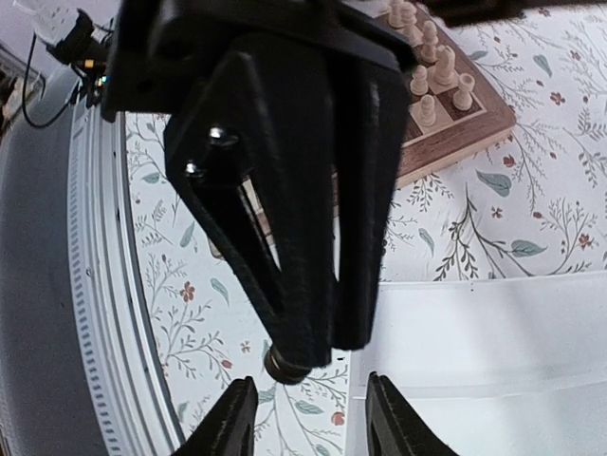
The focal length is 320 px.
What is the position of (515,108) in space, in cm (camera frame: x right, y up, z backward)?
(19.7, 10.9, -24.5)

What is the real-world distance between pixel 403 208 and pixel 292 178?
0.21 m

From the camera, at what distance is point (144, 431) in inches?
10.60

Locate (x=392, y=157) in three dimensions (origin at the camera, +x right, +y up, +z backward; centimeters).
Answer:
(2.3, 1.8, -8.4)

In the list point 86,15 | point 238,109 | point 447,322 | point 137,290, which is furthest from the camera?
point 86,15

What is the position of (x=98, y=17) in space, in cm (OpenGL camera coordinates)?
(-48.8, 49.0, -54.3)

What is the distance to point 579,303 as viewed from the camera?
18.8cm

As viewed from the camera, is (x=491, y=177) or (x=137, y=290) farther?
(x=137, y=290)

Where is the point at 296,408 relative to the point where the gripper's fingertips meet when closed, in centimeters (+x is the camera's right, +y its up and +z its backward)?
(-0.9, -9.7, -14.4)

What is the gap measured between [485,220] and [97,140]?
51.5 centimetres

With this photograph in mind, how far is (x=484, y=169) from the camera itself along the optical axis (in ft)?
0.80

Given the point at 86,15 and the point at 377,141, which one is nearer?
the point at 377,141

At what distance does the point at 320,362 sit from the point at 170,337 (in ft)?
0.86

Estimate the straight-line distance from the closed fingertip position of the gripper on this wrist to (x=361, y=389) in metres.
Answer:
0.16

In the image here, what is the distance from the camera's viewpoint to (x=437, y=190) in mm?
251

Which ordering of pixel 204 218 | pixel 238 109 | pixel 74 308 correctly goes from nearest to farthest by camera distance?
pixel 238 109
pixel 204 218
pixel 74 308

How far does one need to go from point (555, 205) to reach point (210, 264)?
1.033 feet

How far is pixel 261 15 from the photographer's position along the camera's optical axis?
0.06m

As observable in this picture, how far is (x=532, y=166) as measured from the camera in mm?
229

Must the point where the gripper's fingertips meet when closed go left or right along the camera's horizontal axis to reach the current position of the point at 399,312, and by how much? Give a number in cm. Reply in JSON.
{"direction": "right", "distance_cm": 7.1}

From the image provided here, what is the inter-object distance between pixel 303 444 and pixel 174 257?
215 millimetres

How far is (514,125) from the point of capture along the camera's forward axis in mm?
223

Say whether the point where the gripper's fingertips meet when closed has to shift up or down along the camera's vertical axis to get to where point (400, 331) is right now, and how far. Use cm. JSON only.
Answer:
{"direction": "down", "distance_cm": 2.7}

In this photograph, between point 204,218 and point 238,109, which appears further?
point 204,218

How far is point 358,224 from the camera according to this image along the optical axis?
8.2 cm

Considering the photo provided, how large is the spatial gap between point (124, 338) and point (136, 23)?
338 mm

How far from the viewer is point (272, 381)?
0.25 meters
